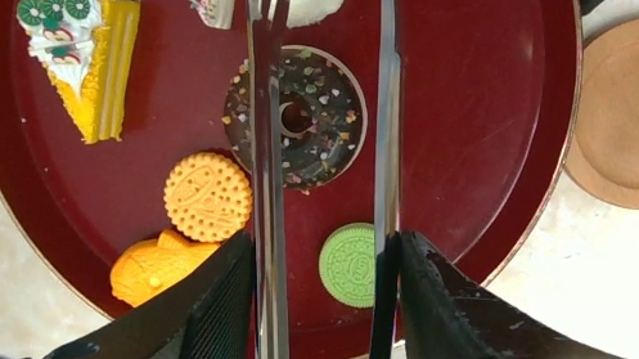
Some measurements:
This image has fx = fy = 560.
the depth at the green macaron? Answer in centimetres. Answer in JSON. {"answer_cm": 28.7}
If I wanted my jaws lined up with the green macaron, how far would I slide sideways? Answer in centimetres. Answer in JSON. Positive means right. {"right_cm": 1.0}
